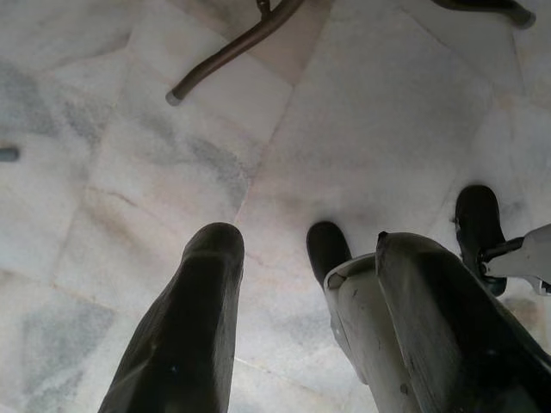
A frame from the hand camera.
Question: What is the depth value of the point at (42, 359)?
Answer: About 66.9 centimeters

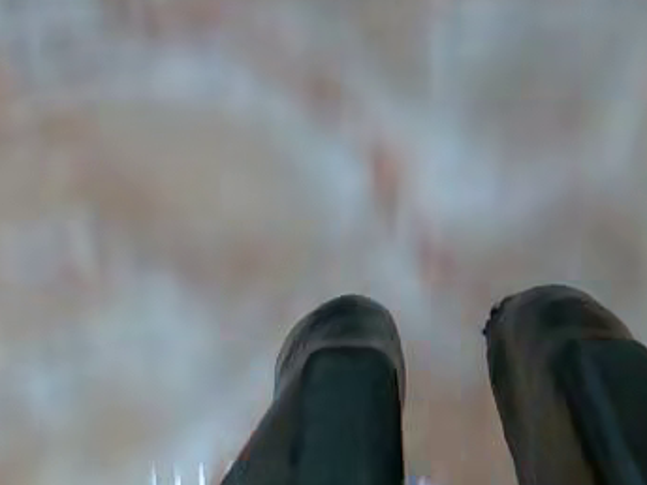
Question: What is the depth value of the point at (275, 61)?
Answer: About 39.5 centimeters

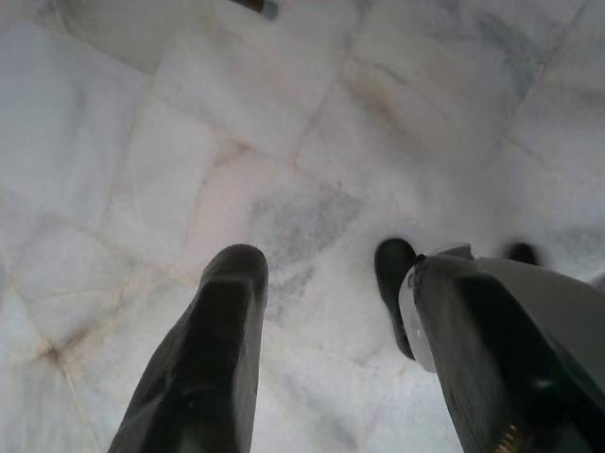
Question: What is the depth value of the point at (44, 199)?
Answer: About 68.0 centimeters

